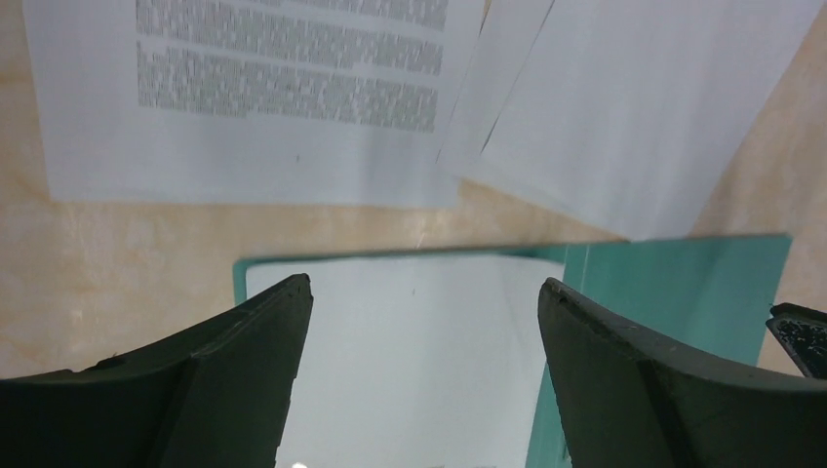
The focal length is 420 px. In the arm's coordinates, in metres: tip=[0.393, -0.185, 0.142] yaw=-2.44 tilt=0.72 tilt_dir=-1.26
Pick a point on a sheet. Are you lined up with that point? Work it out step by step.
Sheet: pixel (231, 101)
Going straight down, the gripper lands at: (357, 223)
Gap right in the picture ≈ -0.068 m
Gap up in the picture ≈ 0.072 m
Picture right, in the arm's axes = (cos(yaw), sin(yaw)) = (cos(-2.44), sin(-2.44)) = (-0.764, -0.645)
Picture up, in the arm's axes = (-sin(yaw), cos(yaw)) = (0.645, -0.764)
Move = gap right × picture right + gap up × picture up = -0.068 × (-0.764, -0.645) + 0.072 × (0.645, -0.764) = (0.098, -0.011) m
Target = tip + move = (0.393, -0.185) + (0.098, -0.011) = (0.491, -0.196) m
Distance to move = √(0.098² + (-0.011)²) = 0.099 m
Lined up (within 0.02 m)? 0.099 ≥ 0.02, so no
